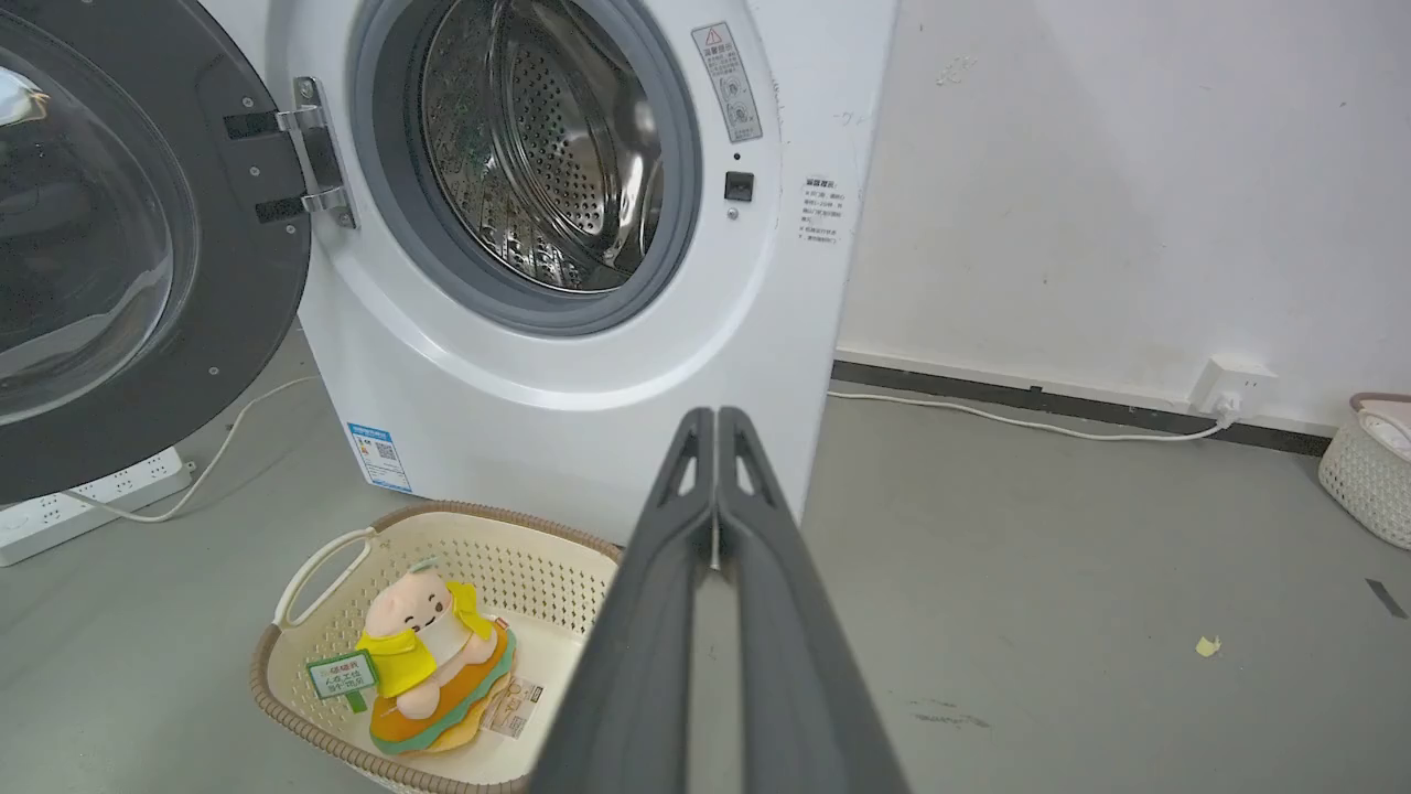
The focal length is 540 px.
Query: To shift the view from the white power strip toward the plush toy, should the camera pan right or left?
Result: right
Query: A robot reported the white power strip as the less distant object compared with the plush toy. Was that report accurate?
Result: no
Query: If the image were wrongly displayed as its mirror image, which way would one look from the plush toy to find the white power strip, right or left?
Result: right
Query: Where, right or left, would the hinge be in a top-bottom flipped copy of the picture?
Result: left
Query: Moving straight at a fixed speed, which of the plush toy or the white power strip would take the camera fewer seconds to touch?
Result: the plush toy
